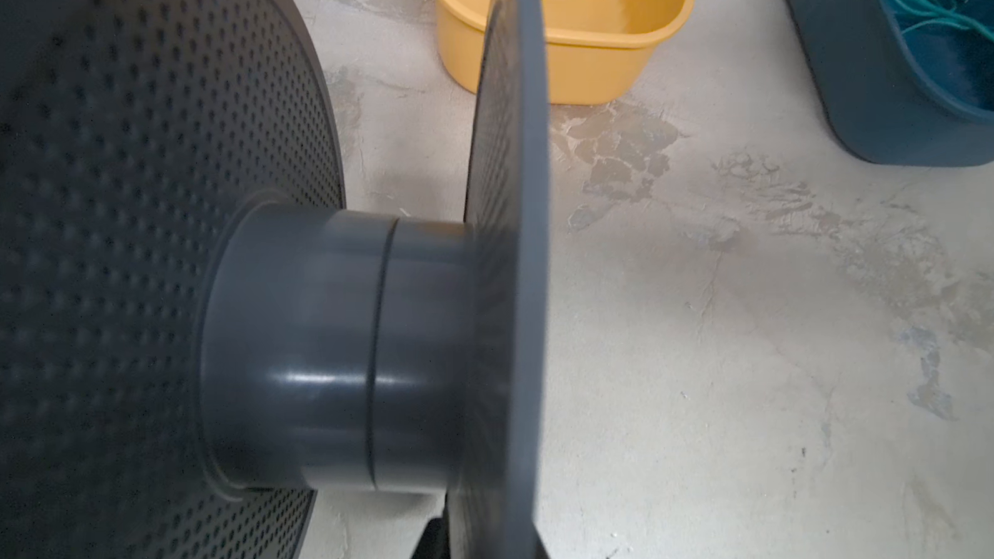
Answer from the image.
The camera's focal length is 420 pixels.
<question>Work out the camera-relative left/right, up/down and forward/back move that takes the yellow tray at (607, 21) to the spot where the grey perforated disc at (115, 91) is.</question>
<answer>156mm to the left; 173mm down; 258mm back</answer>
<question>From the camera's view, to reach the yellow tray at (607, 21), which way must the blue bin at (912, 91) travel horizontally?</question>
<answer>Left</answer>
<question>The blue bin at (912, 91) is fixed. To meet it, should the grey perforated disc at (115, 91) go farther from the camera or closer to the camera? Reply with one of those two words.</question>
<answer>Farther</answer>
<question>Quick question: up or down in the image to get the gripper away from the blue bin at (912, 91)?</question>
<answer>Down</answer>
